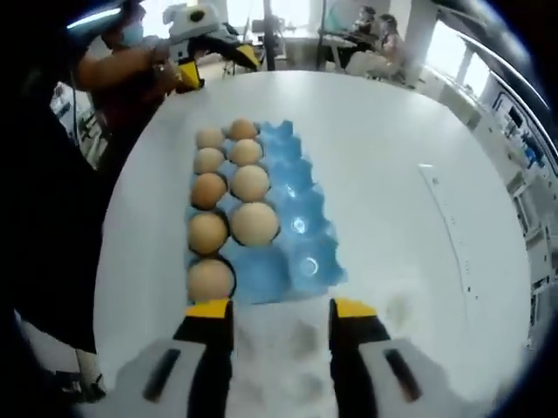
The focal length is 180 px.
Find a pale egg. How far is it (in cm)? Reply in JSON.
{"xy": [250, 180], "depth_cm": 17.1}
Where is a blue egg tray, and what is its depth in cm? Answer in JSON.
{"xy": [297, 267], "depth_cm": 15.1}
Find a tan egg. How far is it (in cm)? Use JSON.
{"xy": [206, 226], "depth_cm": 14.7}
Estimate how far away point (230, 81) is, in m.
0.422
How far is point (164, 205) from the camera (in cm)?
21.4
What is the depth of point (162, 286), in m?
0.163
